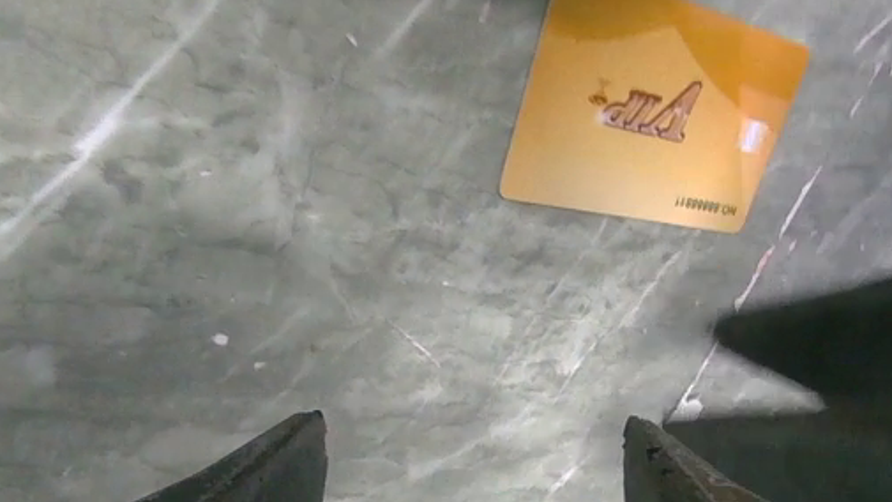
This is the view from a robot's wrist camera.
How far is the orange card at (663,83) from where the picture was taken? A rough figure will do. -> ~19 centimeters
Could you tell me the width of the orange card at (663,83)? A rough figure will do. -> ~5 centimeters
